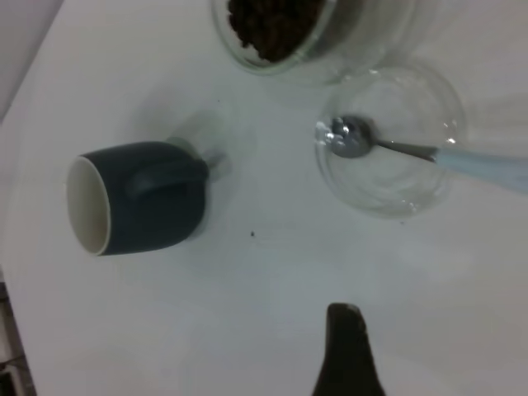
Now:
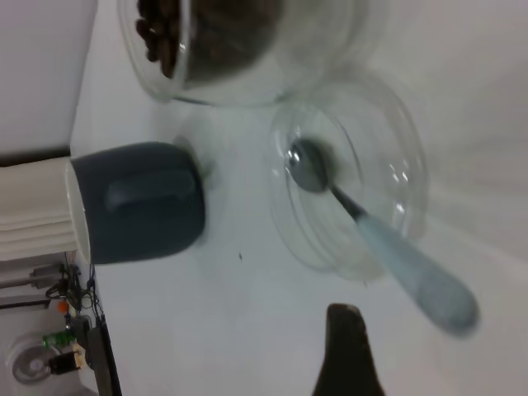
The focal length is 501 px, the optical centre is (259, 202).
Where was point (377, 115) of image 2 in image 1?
[420, 89]
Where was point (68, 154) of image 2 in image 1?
out of view
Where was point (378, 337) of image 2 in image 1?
[417, 265]
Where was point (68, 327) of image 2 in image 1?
out of view
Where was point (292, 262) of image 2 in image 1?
[320, 226]
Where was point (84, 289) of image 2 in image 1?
out of view
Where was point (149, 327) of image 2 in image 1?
[103, 342]
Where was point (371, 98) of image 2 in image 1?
[414, 77]
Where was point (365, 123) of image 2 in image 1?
[408, 96]
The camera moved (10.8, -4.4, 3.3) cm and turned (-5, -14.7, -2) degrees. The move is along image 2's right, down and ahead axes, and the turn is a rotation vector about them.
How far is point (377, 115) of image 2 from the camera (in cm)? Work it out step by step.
Same point in image 1: (420, 89)
Lens distortion: small
Corrected for the turn = (420, 89) rotated by (5, 14.7, 2) degrees = (591, 33)
Shift in x = 591 - 377 = 214 px
Pixels from centre = 591 - 259 = 332 px
Depth = (focal length * move right - pixels from centre * move ahead) / shift = (501 * 10.8 - 332 * 3.3) / 214 = (5410.8 - 1095.6) / 214 = 4315.2 / 214 = 20.2 cm
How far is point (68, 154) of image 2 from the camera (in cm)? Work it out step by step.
Same point in image 1: out of view, so can't triangulate
Depth by eye ~ 101.2 cm
